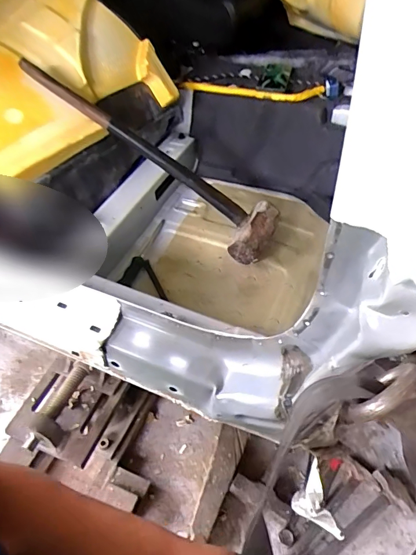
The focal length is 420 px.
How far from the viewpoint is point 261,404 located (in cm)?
59.1

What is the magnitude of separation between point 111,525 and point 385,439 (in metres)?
0.82

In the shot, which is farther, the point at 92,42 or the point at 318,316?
the point at 92,42

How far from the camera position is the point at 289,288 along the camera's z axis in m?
0.88

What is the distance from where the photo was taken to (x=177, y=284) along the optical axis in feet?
3.00

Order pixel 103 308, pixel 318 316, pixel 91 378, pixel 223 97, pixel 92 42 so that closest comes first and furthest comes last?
pixel 318 316 → pixel 103 308 → pixel 91 378 → pixel 92 42 → pixel 223 97

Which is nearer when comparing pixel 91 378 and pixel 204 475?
pixel 91 378

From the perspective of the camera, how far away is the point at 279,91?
103.2 cm

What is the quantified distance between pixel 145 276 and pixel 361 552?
2.417 ft

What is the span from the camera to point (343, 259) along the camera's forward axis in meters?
0.44

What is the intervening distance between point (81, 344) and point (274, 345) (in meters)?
0.33

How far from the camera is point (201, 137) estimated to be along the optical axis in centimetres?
116.5

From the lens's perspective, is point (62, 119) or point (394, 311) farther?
point (62, 119)

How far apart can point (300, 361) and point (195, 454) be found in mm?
561

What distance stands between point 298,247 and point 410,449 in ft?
1.83

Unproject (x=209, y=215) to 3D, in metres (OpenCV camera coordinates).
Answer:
(0.004, -0.153, 1.042)

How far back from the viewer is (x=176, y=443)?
1.03 metres

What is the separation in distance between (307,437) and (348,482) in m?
0.42

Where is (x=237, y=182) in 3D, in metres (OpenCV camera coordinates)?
(0.080, -0.253, 1.121)

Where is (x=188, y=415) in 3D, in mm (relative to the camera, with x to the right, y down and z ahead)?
(-49, 351, 1070)

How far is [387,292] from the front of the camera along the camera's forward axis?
0.35 m

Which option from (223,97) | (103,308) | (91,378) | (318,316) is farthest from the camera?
(223,97)

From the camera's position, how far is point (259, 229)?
36.08 inches
